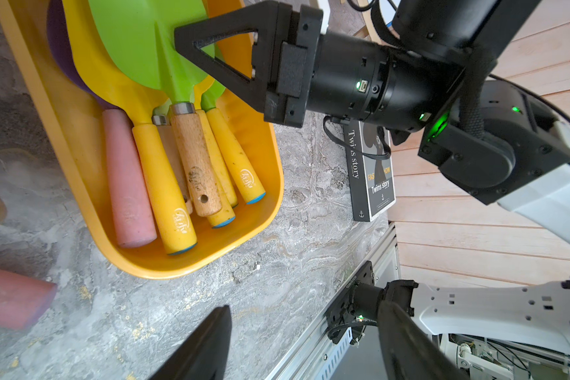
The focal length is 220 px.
how far left-right is the pink handle @ <135, 227> relative to the hand
Answer: 12.5 centimeters to the left
Where does the green shovel @ <137, 14> sit, left or right, with respect to the gripper?
Answer: Left
How far is it, along the gripper's heading, from the fingertips to the storage box @ <69, 111>?
Answer: 10.9 centimeters
teleop check: sideways distance from claw to the storage box @ <69, 111>?
Answer: 17.6 centimeters to the left
Would the hand remain short of the pink handle @ <135, 227> following a 9 centimeters forward move along its axis? (Y/N)
Answer: N
Let me know the depth of the green shovel @ <137, 14>.
Answer: 14.5 centimeters
